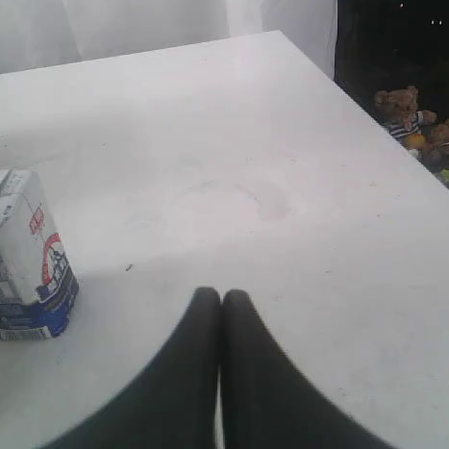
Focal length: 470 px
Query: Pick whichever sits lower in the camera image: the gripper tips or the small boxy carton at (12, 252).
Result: The gripper tips are lower in the camera image.
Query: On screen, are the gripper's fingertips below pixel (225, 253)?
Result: Yes.
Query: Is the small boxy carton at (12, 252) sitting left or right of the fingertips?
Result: I'd say left.
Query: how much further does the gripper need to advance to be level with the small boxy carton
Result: 13.7 cm from the fingertips.
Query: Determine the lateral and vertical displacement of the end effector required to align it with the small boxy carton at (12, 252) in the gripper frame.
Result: Go 11.4 cm left and 4.9 cm down.
